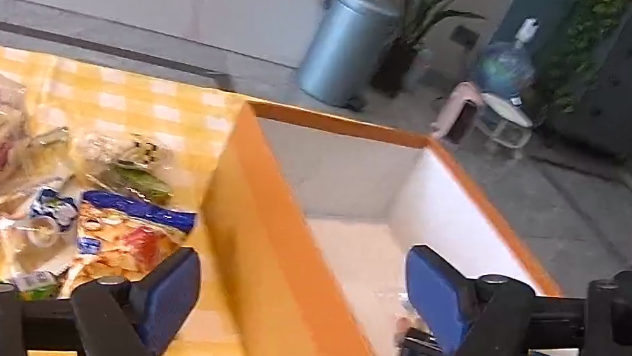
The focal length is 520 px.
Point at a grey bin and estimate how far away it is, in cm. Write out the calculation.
Location: (351, 40)
Opposite edges: (315, 33), (379, 61)
Size in the image = √((379 − 315)² + (61 − 33)²) = 70 px
Actual size ≈ 24.3 cm
Depth = focal length × actual size ÷ size in the image = 520 × 24.3 ÷ 70 = 180.5 cm
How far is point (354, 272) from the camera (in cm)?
45.3
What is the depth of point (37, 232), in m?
0.31
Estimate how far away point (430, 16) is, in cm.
215.3
